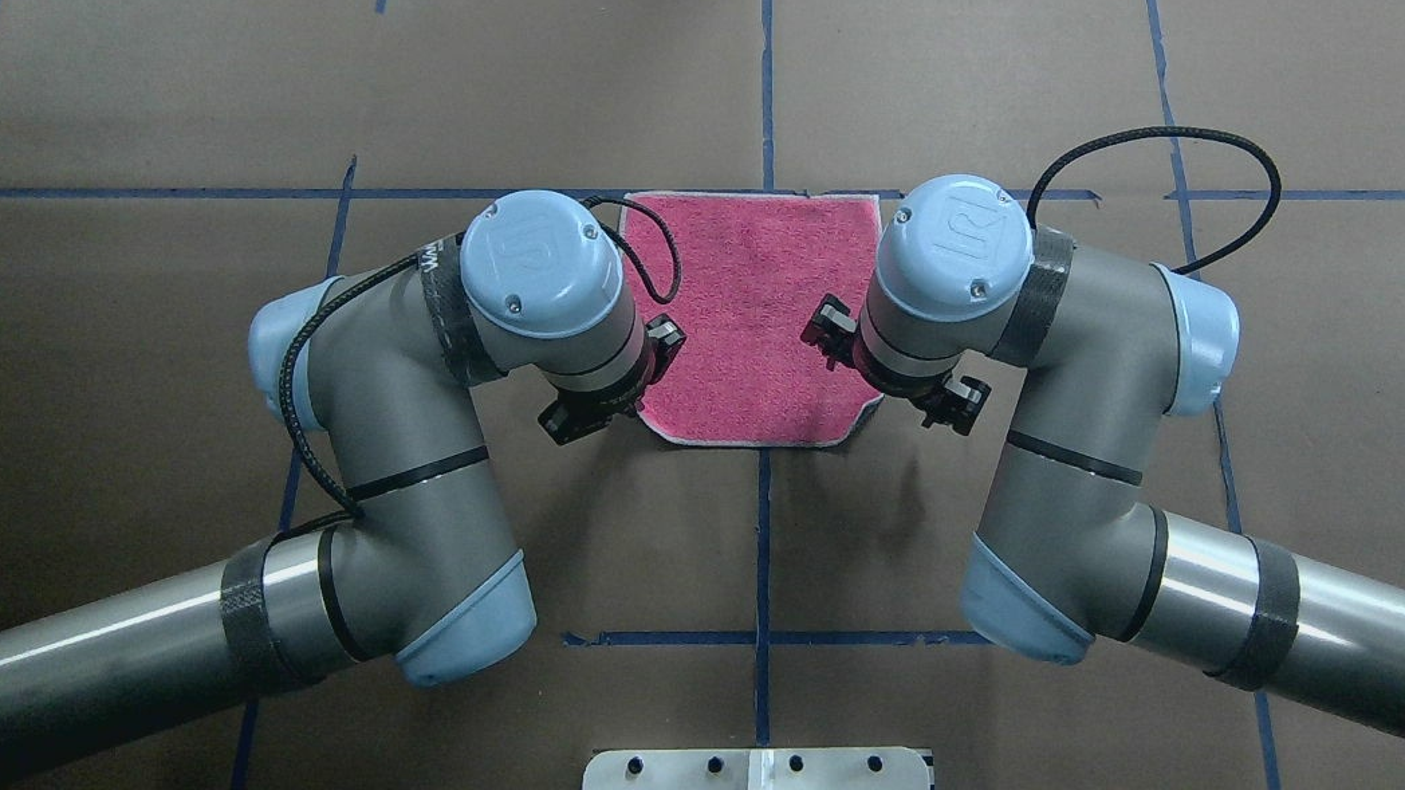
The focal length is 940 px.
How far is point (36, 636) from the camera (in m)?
0.466
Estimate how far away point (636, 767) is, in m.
0.708
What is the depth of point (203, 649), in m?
0.462
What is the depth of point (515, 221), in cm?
48.2
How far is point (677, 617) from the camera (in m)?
0.761
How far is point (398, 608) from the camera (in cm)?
47.9
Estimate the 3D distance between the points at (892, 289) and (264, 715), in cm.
61.3
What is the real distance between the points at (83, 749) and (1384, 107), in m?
1.135
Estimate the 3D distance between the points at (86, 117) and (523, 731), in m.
0.733
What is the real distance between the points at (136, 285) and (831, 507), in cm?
66.4
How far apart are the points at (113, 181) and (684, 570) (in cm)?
66.5
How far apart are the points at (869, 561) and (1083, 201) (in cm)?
39.7
